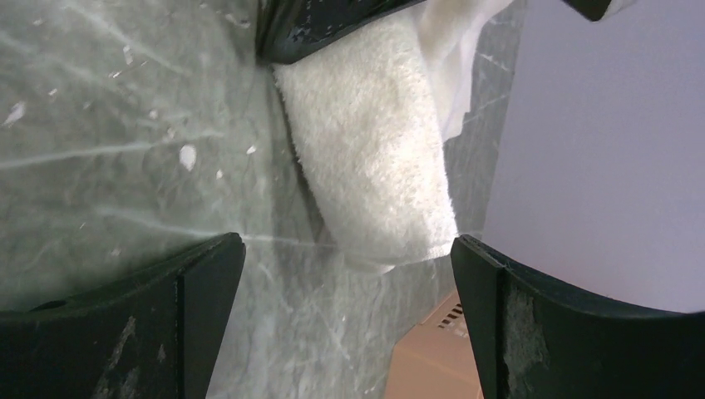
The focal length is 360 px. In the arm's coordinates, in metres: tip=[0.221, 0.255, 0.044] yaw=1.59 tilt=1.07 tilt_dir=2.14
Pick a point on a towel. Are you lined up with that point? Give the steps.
Towel: at (375, 93)
Spot straight below the gripper: (271, 219)
Gap right in the picture ≈ 0.032 m
Gap up in the picture ≈ 0.056 m
Picture right, in the arm's axes = (cos(yaw), sin(yaw)) = (cos(1.59), sin(1.59)) = (-0.019, 1.000)
Picture up, in the arm's axes = (-sin(yaw), cos(yaw)) = (-1.000, -0.019)
Move = gap right · picture right + gap up · picture up = 0.032 · (-0.019, 1.000) + 0.056 · (-1.000, -0.019) = (-0.057, 0.031) m
Goal = tip + move = (0.221, 0.255) + (-0.057, 0.031) = (0.164, 0.286) m
Length of the move = √((-0.057)² + 0.031²) = 0.065 m
Lined up (within 0.02 m)? 0.065 ≥ 0.02, so no
